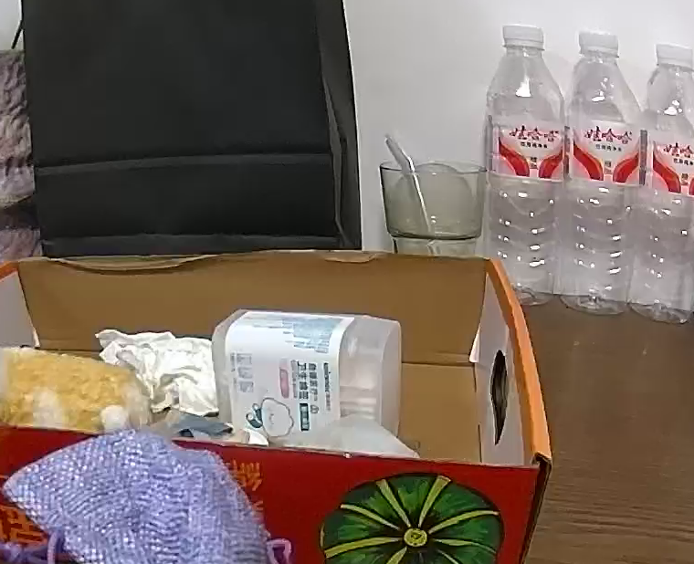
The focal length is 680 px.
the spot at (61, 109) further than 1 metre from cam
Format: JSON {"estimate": false}
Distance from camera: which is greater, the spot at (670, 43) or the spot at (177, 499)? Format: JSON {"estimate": "spot at (670, 43)"}
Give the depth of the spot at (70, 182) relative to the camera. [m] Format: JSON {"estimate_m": 0.530}
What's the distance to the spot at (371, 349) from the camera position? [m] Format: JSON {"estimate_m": 0.300}
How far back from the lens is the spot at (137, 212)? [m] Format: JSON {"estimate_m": 0.530}
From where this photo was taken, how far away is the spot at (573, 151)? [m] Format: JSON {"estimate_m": 0.518}
